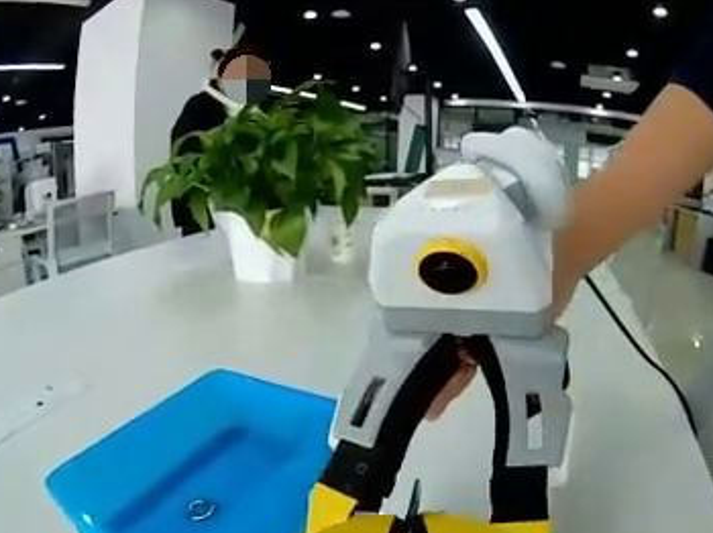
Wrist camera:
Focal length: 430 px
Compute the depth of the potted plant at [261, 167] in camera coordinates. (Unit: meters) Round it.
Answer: 0.62 m.
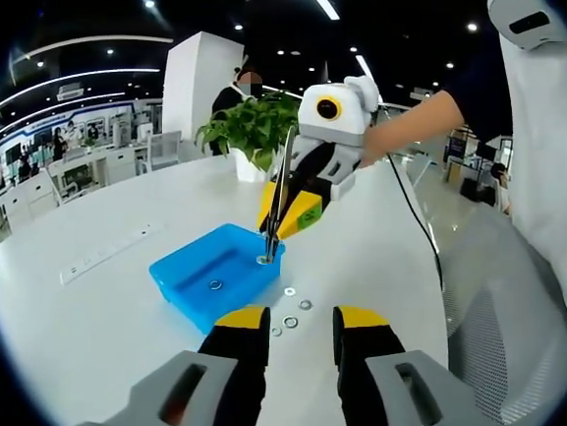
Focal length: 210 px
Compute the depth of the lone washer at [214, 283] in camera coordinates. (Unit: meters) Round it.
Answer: 0.28 m.
